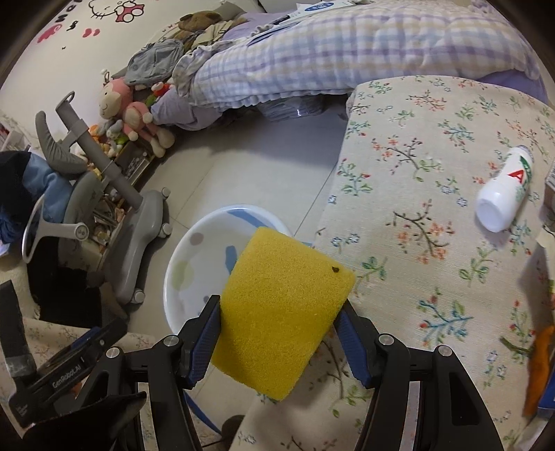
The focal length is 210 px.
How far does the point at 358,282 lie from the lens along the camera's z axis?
0.499 feet

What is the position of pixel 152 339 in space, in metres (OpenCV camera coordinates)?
(-0.361, 0.269, 0.489)

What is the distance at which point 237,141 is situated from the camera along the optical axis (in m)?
0.937

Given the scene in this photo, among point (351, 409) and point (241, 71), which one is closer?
point (351, 409)

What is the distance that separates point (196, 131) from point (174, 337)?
5.097 feet

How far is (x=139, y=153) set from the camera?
47.97 inches

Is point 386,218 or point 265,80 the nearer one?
point 386,218

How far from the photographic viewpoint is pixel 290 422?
12.4cm

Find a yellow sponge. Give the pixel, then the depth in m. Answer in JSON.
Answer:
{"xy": [283, 322], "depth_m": 0.099}

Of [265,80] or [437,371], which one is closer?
[437,371]

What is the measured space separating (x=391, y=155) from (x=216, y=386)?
2.096 feet

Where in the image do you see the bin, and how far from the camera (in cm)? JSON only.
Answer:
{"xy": [197, 256], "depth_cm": 29.8}

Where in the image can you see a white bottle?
(504, 187)

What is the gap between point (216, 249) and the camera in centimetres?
31.9

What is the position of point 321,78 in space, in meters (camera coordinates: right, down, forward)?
(0.096, -0.380, 0.377)

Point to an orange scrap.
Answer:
(537, 367)

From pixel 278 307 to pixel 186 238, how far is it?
0.721 ft

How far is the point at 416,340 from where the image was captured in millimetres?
112

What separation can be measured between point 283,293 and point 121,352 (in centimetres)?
8.0

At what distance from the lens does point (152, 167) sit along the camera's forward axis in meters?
1.379

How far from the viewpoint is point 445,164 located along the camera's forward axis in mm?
147
